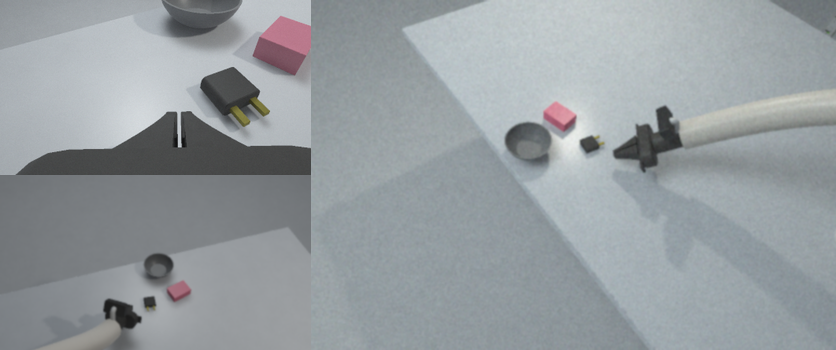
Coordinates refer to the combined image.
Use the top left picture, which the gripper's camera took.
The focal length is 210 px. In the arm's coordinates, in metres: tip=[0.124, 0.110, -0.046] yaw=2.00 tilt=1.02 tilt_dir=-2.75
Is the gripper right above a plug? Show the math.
Plug: at (232, 93)
Going straight down, the gripper lands at: (176, 149)
Error right in the picture ≈ 0.046 m
Error up in the picture ≈ 0.041 m
Picture right, in the arm's axes = (cos(yaw), sin(yaw)) = (cos(2.00), sin(2.00)) = (-0.416, 0.909)
Picture up, in the arm's axes = (-sin(yaw), cos(yaw)) = (-0.909, -0.416)
Move = error right * picture right + error up * picture up = 0.046 * (-0.416, 0.909) + 0.041 * (-0.909, -0.416) = (-0.056, 0.025) m
New position = tip + move = (0.124, 0.110) + (-0.056, 0.025) = (0.068, 0.135) m
Distance to move = sqrt((-0.056)^2 + 0.025^2) = 0.061 m
Lined up (within 0.02 m)? 0.061 >= 0.02, so no
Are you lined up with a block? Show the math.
Block: at (285, 44)
Going straight down, the gripper lands at: (176, 149)
Error right in the picture ≈ 0.114 m
Error up in the picture ≈ 0.103 m
Picture right, in the arm's axes = (cos(yaw), sin(yaw)) = (cos(2.00), sin(2.00)) = (-0.416, 0.909)
Picture up, in the arm's axes = (-sin(yaw), cos(yaw)) = (-0.909, -0.416)
Move = error right * picture right + error up * picture up = 0.114 * (-0.416, 0.909) + 0.103 * (-0.909, -0.416) = (-0.141, 0.061) m
New position = tip + move = (0.124, 0.110) + (-0.141, 0.061) = (-0.017, 0.171) m
Distance to move = sqrt((-0.141)^2 + 0.061^2) = 0.154 m
Lined up (within 0.02 m)? 0.154 >= 0.02, so no
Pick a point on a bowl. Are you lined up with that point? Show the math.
Bowl: at (200, 1)
Going straight down, the gripper lands at: (176, 149)
Error right in the picture ≈ 0.037 m
Error up in the picture ≈ 0.238 m
Picture right, in the arm's axes = (cos(yaw), sin(yaw)) = (cos(2.00), sin(2.00)) = (-0.416, 0.909)
Picture up, in the arm's axes = (-sin(yaw), cos(yaw)) = (-0.909, -0.416)
Move = error right * picture right + error up * picture up = 0.037 * (-0.416, 0.909) + 0.238 * (-0.909, -0.416) = (-0.232, -0.065) m
New position = tip + move = (0.124, 0.110) + (-0.232, -0.065) = (-0.108, 0.045) m
Distance to move = sqrt((-0.232)^2 + (-0.065)^2) = 0.241 m
Lined up (within 0.02 m)? 0.241 >= 0.02, so no
